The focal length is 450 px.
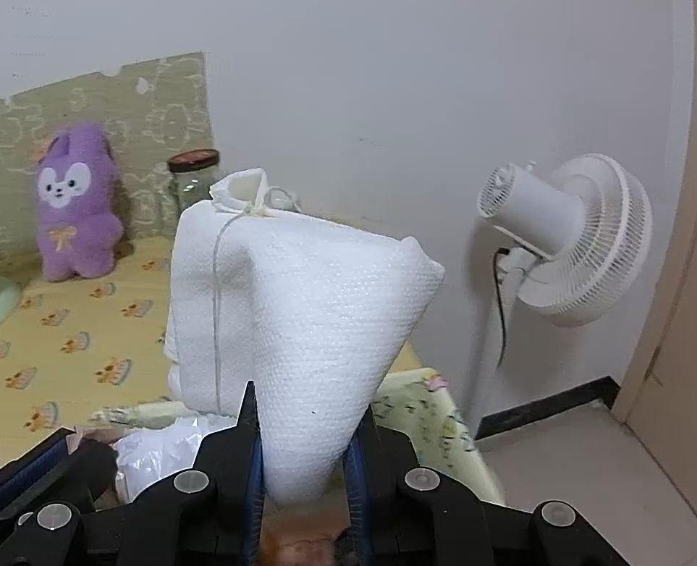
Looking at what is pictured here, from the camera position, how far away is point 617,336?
1.09 m

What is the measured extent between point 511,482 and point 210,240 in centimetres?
117.5

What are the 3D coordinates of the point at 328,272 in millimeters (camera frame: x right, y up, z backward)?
(-4, 2, -97)

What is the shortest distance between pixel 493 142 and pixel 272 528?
700 millimetres

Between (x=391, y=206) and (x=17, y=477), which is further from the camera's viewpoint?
(x=391, y=206)

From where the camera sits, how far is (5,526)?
7.5 centimetres

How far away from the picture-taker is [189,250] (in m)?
0.12

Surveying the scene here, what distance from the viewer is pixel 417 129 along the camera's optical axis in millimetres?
691

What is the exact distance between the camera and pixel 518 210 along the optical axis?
1.952 ft

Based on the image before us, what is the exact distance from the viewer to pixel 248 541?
0.07m

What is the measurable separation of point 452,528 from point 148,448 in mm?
104

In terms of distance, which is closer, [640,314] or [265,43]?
[265,43]

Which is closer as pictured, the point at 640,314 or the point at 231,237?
the point at 231,237

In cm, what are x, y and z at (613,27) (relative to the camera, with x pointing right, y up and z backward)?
(54.3, 50.1, -66.5)

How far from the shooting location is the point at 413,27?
60.6 cm

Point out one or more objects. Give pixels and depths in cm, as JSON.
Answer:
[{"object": "white standing fan", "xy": [570, 239], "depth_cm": 61.4}, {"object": "folded white towel", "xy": [299, 308], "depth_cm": 9.5}]

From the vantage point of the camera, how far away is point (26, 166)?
54.7cm

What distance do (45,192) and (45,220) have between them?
40 mm
